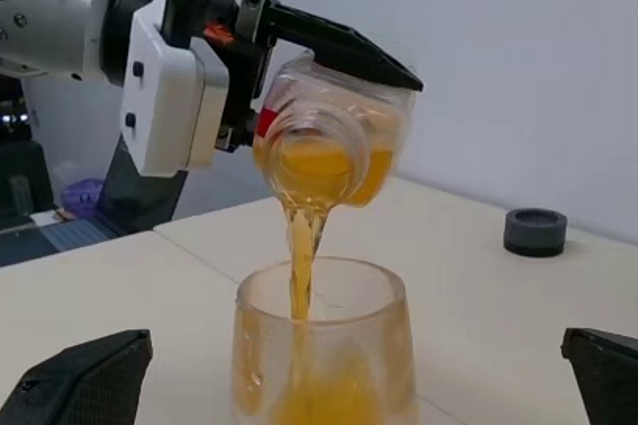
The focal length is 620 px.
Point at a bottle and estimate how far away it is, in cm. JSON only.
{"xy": [332, 127], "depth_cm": 22.5}
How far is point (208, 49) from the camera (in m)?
0.230
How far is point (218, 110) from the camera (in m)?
0.227
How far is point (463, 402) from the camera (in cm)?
37.4
